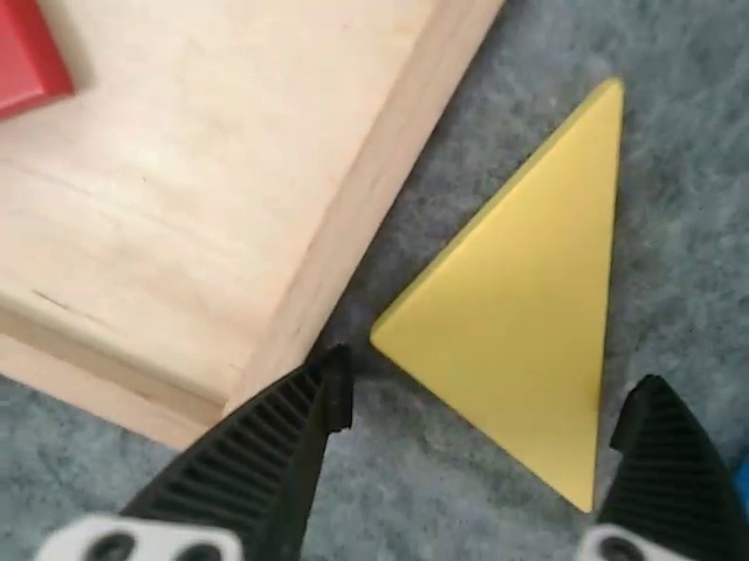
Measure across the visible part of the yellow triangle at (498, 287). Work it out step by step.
Physical size ≈ 4.4 cm
Edges: (414, 281), (606, 296)
Apparent size = √((606 − 414)² + (296 − 281)²) = 193 px
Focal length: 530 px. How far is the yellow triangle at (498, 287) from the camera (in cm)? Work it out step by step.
Depth = focal length × physical size ÷ apparent size = 530 × 4.4 ÷ 193 = 12.1 cm
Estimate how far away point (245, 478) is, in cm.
8.7
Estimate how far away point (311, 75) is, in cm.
11.7
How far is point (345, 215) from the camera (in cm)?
12.0
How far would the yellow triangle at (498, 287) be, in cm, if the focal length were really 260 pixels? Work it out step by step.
Depth = focal length × physical size ÷ apparent size = 260 × 4.4 ÷ 193 = 5.9 cm
